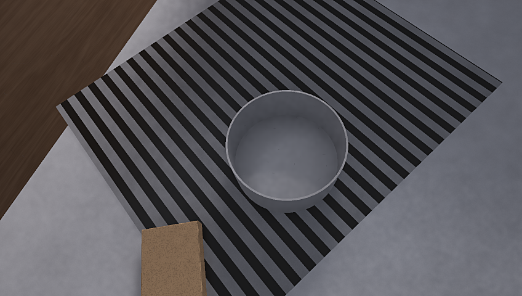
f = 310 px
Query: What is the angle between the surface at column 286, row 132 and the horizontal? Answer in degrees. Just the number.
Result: 0
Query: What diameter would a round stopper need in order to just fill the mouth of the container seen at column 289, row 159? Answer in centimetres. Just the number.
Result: 12.6
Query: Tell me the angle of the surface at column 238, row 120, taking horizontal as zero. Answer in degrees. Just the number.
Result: 89
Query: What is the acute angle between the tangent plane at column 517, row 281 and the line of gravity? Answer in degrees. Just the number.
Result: 90
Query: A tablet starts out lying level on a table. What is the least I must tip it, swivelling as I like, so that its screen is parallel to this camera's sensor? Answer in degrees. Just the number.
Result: 25
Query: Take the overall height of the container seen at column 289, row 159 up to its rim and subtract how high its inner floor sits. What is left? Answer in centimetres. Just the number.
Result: 5.1
